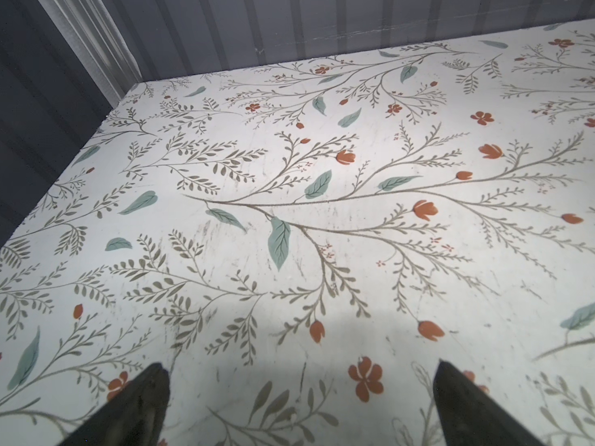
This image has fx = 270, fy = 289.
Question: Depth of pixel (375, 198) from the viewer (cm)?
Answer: 18.9 centimeters

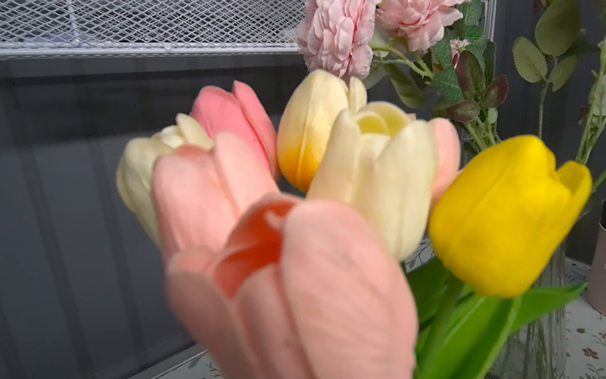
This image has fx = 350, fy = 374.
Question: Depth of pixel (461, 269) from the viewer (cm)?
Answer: 9.8 centimeters

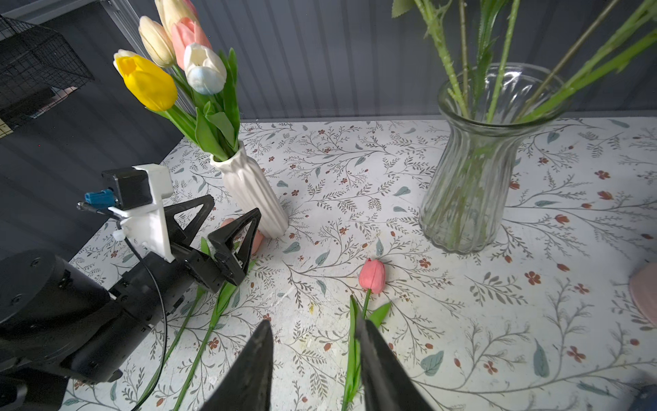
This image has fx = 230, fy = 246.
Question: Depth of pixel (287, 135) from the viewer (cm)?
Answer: 64.0 centimeters

